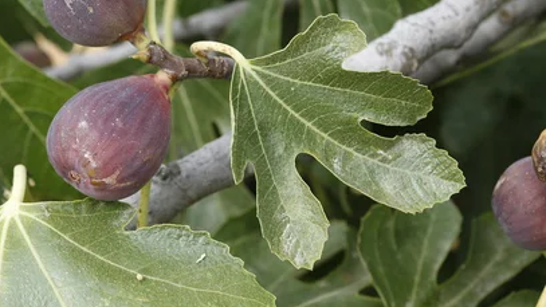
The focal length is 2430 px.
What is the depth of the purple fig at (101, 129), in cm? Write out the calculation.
Opposite edges: (112, 79), (112, 200)
Physical span ≈ 4.1 cm
Apparent span = 200 − 79 = 121 px
Distance from the camera = focal length × physical span / apparent span = 2430 × 4.1 / 121 = 82.3 cm
